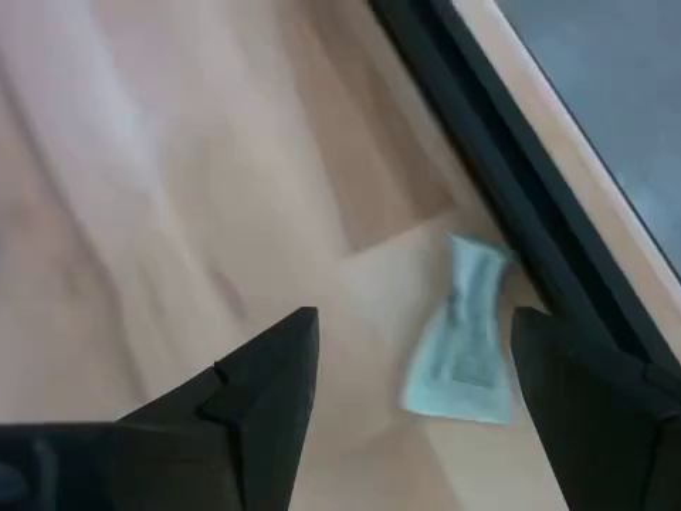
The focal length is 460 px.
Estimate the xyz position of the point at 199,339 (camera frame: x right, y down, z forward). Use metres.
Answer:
(-0.047, 0.028, 0.158)

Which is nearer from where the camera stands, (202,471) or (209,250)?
(202,471)

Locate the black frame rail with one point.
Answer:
[498,185]

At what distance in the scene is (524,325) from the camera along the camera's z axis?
0.096m

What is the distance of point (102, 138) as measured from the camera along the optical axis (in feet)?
0.577

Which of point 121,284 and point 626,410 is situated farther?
point 121,284

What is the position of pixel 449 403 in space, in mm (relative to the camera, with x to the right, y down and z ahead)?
(40, 54, 165)

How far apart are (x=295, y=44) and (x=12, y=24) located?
11.2cm

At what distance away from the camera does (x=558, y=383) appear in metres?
0.082

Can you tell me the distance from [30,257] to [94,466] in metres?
0.161

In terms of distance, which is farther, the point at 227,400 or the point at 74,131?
the point at 74,131

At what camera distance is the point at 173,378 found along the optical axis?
0.516ft

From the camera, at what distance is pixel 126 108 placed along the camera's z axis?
6.96 inches

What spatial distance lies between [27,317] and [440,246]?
14.3cm

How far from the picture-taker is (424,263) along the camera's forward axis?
0.154 meters

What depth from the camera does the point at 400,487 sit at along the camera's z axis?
0.160 metres

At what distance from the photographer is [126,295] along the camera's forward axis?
0.539 ft

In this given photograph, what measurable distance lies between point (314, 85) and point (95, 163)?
0.084 metres
